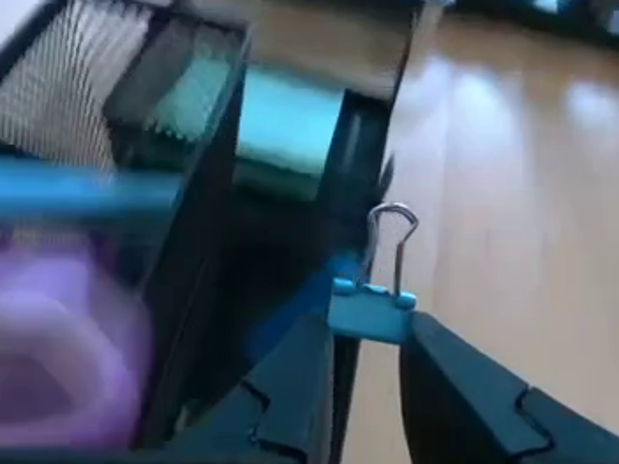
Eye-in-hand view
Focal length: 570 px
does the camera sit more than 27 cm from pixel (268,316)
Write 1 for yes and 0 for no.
0
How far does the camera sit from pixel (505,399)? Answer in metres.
0.070
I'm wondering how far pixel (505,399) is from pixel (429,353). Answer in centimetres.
1.5
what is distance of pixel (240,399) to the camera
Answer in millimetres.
69
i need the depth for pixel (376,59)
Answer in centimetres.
30.8
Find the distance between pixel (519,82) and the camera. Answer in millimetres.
328
